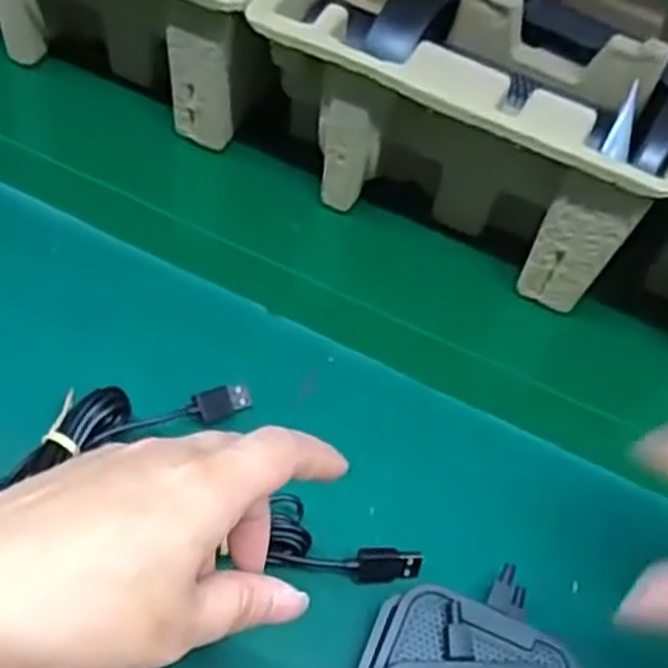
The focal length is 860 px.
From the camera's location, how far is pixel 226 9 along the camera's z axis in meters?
0.46

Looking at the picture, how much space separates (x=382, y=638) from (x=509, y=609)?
6.4 centimetres

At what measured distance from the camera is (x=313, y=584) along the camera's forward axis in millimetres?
375

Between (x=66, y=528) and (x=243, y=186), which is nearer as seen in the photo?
(x=66, y=528)

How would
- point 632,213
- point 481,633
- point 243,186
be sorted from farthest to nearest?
point 243,186 → point 632,213 → point 481,633

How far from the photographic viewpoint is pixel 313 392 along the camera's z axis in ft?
1.44

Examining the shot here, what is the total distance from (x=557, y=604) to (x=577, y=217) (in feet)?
0.62

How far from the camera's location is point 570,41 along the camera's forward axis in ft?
1.66

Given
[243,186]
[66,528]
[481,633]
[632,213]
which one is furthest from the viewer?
[243,186]

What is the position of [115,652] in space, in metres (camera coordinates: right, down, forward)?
(-0.055, 0.080, 0.205)

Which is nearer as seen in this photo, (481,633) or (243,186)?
(481,633)

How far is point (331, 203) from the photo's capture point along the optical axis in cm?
52.6

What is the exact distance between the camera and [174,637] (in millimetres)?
219

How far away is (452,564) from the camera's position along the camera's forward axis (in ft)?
1.30

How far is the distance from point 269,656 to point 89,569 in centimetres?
17.8

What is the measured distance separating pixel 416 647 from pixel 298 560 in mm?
63

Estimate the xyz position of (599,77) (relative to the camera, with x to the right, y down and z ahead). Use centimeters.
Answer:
(13.6, -13.1, 48.9)

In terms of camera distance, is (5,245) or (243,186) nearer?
(5,245)

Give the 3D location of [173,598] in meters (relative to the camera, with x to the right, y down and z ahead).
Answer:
(-0.042, 0.069, 0.216)

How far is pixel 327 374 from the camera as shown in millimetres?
449

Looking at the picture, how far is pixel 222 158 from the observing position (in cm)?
55.3

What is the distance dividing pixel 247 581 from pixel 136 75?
39.7 cm

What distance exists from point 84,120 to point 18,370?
0.22m
